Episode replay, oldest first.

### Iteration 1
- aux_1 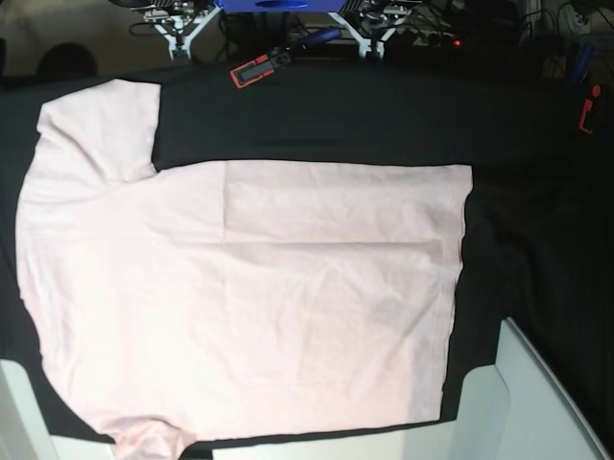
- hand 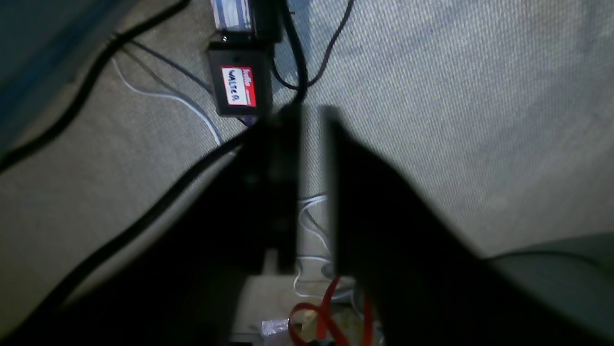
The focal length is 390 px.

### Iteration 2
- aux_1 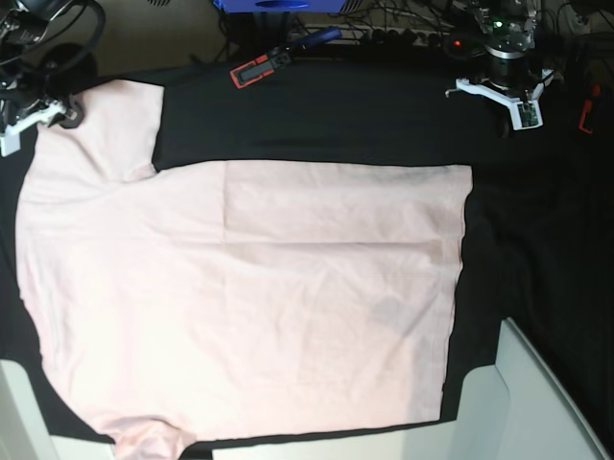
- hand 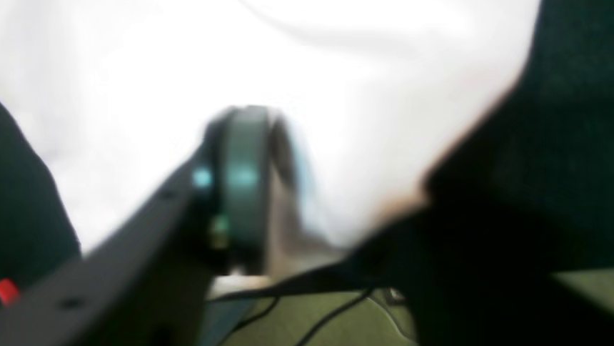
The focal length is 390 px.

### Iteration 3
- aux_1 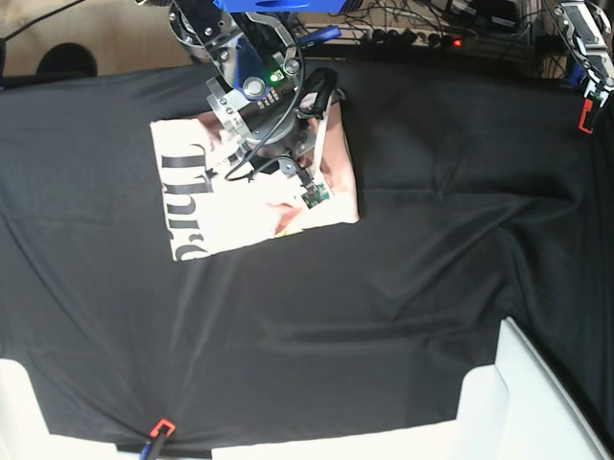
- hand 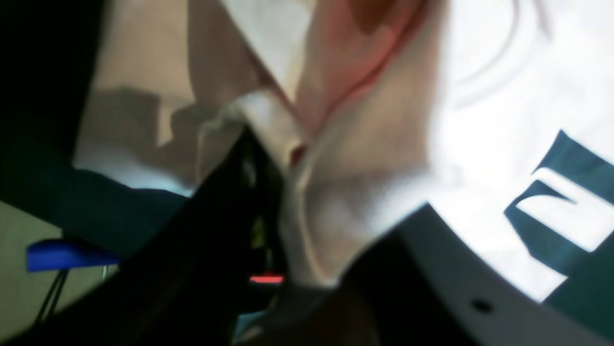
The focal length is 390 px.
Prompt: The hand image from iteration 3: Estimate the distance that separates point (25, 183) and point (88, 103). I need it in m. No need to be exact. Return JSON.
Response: {"result_m": 0.05}

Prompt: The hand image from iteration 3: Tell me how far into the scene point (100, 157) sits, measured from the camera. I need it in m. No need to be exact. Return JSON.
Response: {"result_m": 0.18}

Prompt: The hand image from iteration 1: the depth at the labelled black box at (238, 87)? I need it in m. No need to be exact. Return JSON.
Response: {"result_m": 0.68}

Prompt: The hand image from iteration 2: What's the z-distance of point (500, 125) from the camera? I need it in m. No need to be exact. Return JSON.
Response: {"result_m": 0.10}

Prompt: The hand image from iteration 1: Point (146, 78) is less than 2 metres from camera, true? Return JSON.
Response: {"result": true}

